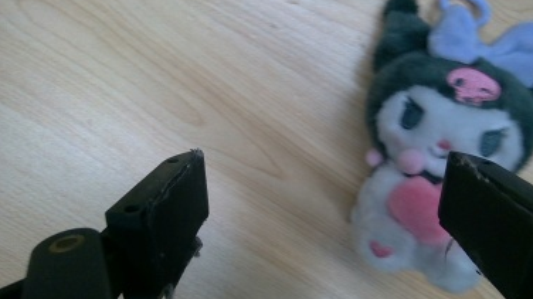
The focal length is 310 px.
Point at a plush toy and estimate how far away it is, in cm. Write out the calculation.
Pixel: (464, 92)
Endpoints: (367, 103), (515, 171)
Span in the image = √((515 − 367)² + (171 − 103)²) = 163 px
Physical span ≈ 6.3 cm
Distance = focal length × physical span / span in the image = 310 × 6.3 / 163 = 12.0 cm
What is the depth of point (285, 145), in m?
0.16
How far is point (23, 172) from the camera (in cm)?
14.9
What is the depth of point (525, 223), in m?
0.06
